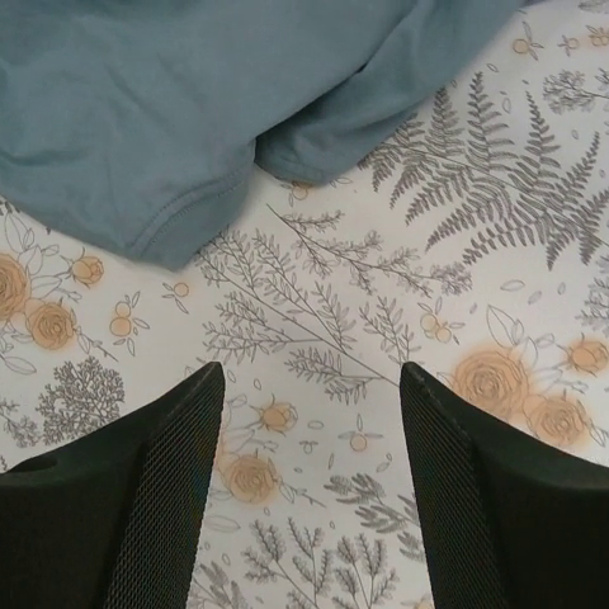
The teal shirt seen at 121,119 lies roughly nine inches from the fingertips.
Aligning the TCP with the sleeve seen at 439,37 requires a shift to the right.
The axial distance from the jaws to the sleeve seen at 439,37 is seven inches.
